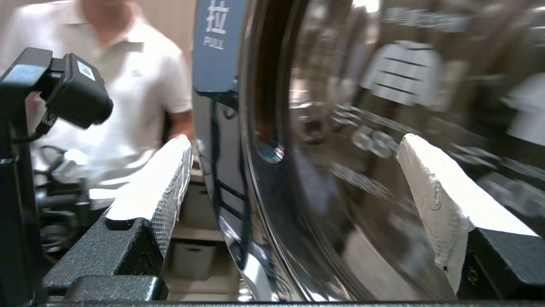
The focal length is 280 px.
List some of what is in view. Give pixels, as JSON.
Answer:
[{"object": "white shirt", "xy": [127, 85]}]

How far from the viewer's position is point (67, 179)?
54.7 cm

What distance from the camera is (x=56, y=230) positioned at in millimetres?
524

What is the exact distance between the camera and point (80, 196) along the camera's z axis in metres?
0.543

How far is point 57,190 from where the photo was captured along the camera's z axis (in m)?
0.530
